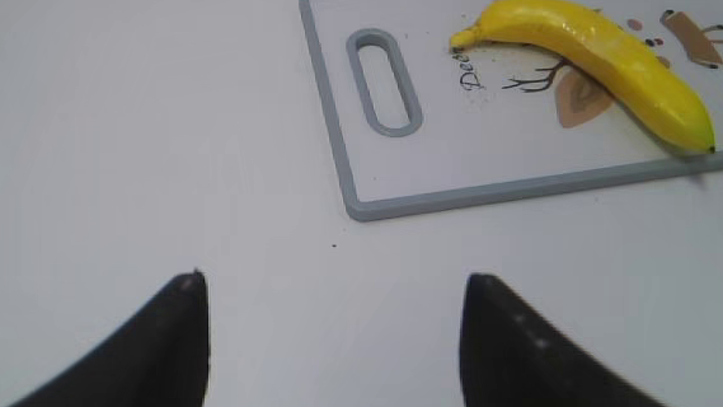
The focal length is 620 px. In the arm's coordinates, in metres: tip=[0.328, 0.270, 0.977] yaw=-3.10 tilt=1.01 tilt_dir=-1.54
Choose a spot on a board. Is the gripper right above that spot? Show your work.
Board: pixel (480, 132)
Where the gripper would land: below the picture
Offset right in the picture: about 0.110 m
Offset up in the picture: about 0.228 m
Picture right, in the arm's axes = (cos(yaw), sin(yaw)) = (cos(-3.10), sin(-3.10)) = (-0.999, -0.042)
Picture up, in the arm's axes = (-sin(yaw), cos(yaw)) = (0.042, -0.999)
Move = offset right * picture right + offset up * picture up = 0.110 * (-0.999, -0.042) + 0.228 * (0.042, -0.999) = (-0.100, -0.232) m
Goal = tip + move = (0.328, 0.270) + (-0.100, -0.232) = (0.228, 0.038) m
Distance to move = sqrt((-0.100)^2 + (-0.232)^2) = 0.253 m
Lined up (within 0.02 m)? 0.253 >= 0.02, so no
